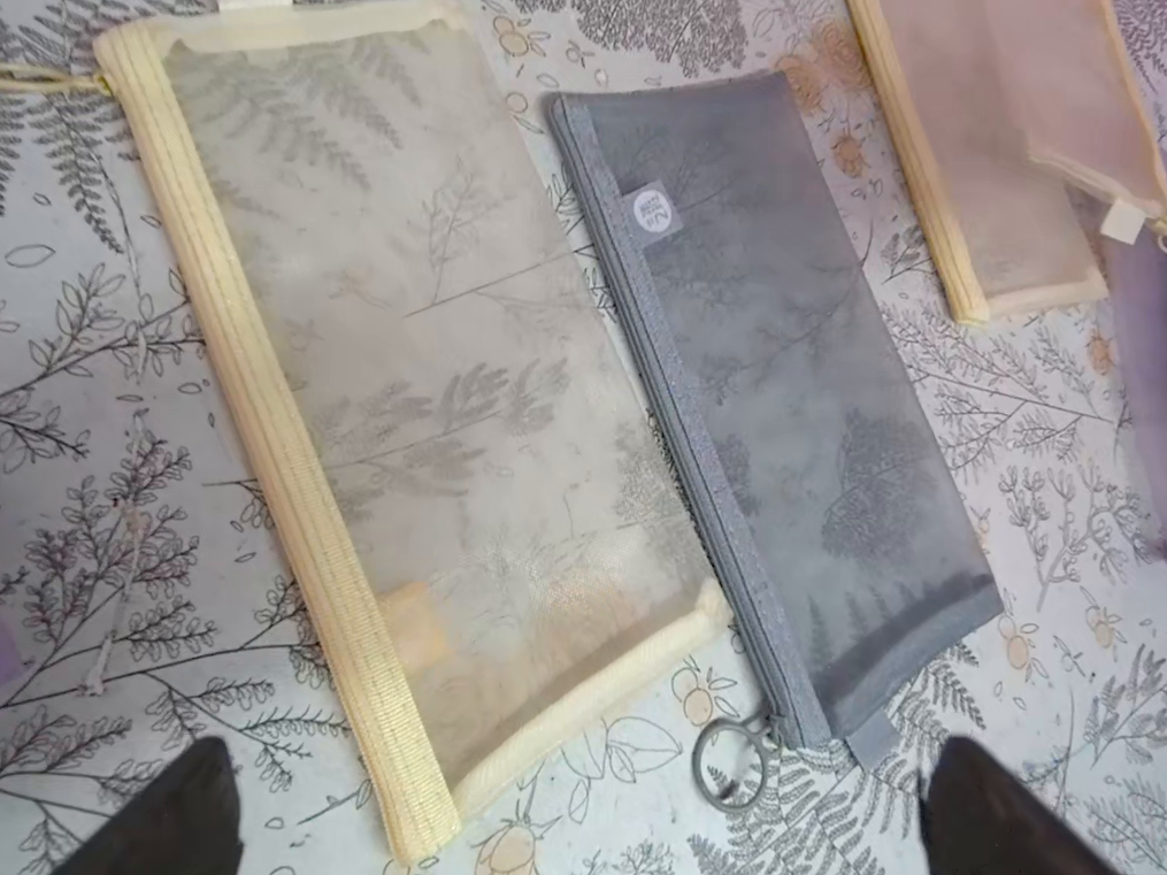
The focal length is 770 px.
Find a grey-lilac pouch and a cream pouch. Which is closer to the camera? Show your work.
Grey-lilac pouch: pixel (800, 438), depth ≈ 29.6 cm
Cream pouch: pixel (486, 535), depth ≈ 23.3 cm
Depths: 23.3 < 29.6
Answer: cream pouch
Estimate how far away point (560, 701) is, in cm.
22.2
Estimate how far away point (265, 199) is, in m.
0.233
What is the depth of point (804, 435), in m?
0.298
